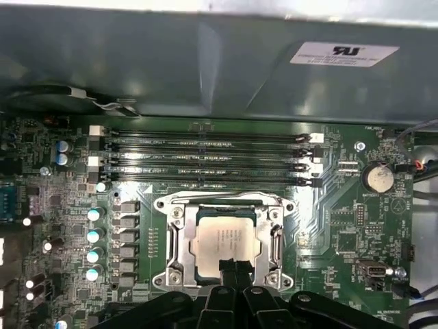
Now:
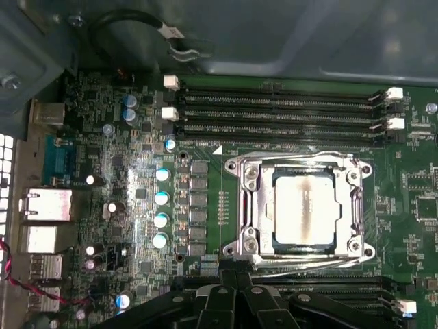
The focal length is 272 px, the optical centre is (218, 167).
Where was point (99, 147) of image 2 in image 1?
[38, 187]
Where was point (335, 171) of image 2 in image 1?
[257, 211]
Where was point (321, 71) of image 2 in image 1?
[247, 114]
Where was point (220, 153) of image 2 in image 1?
[150, 192]
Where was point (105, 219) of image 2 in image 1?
[46, 253]
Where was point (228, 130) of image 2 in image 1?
[158, 171]
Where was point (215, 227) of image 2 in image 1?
[145, 260]
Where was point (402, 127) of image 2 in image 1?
[320, 172]
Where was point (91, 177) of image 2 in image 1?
[27, 219]
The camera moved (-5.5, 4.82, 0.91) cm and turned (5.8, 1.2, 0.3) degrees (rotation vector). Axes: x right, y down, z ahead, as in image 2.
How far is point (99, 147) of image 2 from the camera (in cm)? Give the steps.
In image 1: (38, 187)
Lens distortion: small
Without the rotation = (38, 187) rotated by (-5.8, -1.2, -0.3) degrees = (27, 216)
Shift in x = 27 - 99 = -72 px
Pixels from centre = 27 - 218 = -191 px
Depth = (focal length * move right - pixels from centre * move ahead) / shift = (272 * (-5.5) - (-191) * 0.91) / (-72) = (-1496 - (-173.81)) / (-72) = -1322.19 / (-72) = 18.4 cm
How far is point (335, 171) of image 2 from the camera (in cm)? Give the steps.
In image 1: (257, 211)
Lens distortion: small
Without the rotation = (257, 211) rotated by (-5.8, -1.2, -0.3) degrees = (252, 239)
Shift in x = 252 - 335 = -83 px
Pixels from centre = 252 - 218 = 34 px
Depth = (focal length * move right - pixels from centre * move ahead) / shift = (272 * (-5.5) - 34 * 0.91) / (-83) = (-1496 - 30.94) / (-83) = -1526.94 / (-83) = 18.4 cm
